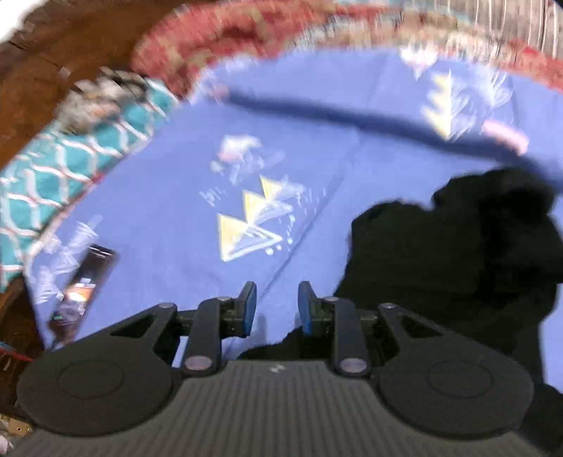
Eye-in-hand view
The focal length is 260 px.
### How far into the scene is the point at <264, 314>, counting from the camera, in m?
About 0.238 metres.

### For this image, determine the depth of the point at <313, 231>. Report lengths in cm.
About 29.6 centimetres.

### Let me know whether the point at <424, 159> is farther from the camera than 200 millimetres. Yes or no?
Yes.

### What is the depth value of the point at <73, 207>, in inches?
About 18.4 inches.

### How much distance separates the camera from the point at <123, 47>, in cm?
About 63.9 centimetres.

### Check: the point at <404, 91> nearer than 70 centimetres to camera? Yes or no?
Yes.

